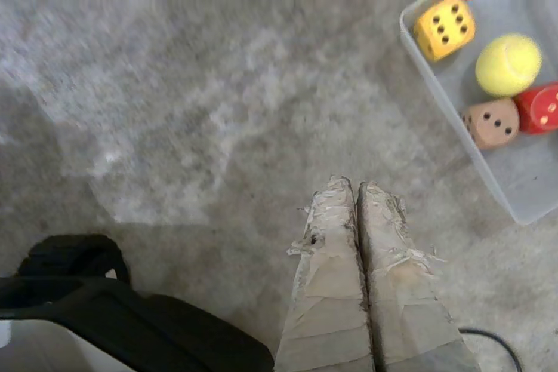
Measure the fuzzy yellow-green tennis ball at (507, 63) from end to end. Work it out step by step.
Actual span ≈ 6.2 cm
Edges: (488, 44), (529, 85)
Span in the image = √((529 − 488)² + (85 − 44)²) = 58 px
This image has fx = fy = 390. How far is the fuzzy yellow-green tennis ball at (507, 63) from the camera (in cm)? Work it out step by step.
Depth = focal length × actual span / span in the image = 390 × 6.2 / 58 = 41.7 cm
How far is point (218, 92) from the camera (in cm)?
47.9
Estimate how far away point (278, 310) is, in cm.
54.8
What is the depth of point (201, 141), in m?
0.495
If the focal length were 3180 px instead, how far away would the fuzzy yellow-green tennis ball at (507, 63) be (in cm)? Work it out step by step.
Depth = focal length × actual span / span in the image = 3180 × 6.2 / 58 = 339.9 cm
